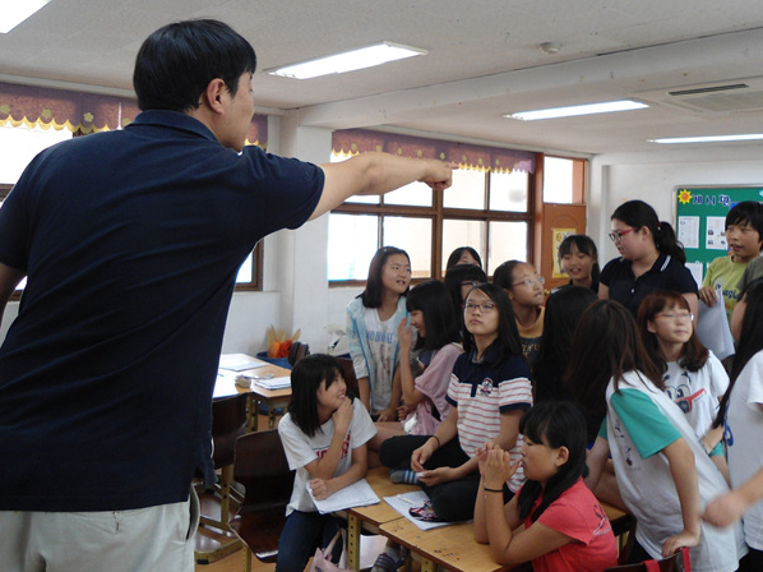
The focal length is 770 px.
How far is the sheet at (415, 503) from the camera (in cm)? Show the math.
Edge pixels: (383, 498), (451, 522)
True size ≈ 23.2 cm
Apparent size = √((451 - 383)² + (522 - 498)²) = 72 px
Depth = focal length · true size / apparent size = 770 · 23.2 / 72 = 248.1 cm
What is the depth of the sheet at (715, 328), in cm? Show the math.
Edge pixels: (708, 305), (721, 361)
True size ≈ 21.4 cm
Apparent size = √((721 - 708)² + (361 - 305)²) = 57 px
Depth = focal length · true size / apparent size = 770 · 21.4 / 57 = 289.1 cm
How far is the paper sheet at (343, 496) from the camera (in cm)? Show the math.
Edge pixels: (312, 499), (375, 493)
True size ≈ 21.3 cm
Apparent size = √((375 - 312)² + (499 - 493)²) = 63 px
Depth = focal length · true size / apparent size = 770 · 21.3 / 63 = 260.3 cm
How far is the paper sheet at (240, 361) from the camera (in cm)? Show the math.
Edge pixels: (219, 363), (267, 364)
True size ≈ 30.8 cm
Apparent size = √((267 - 219)² + (364 - 363)²) = 48 px
Depth = focal length · true size / apparent size = 770 · 30.8 / 48 = 494.1 cm
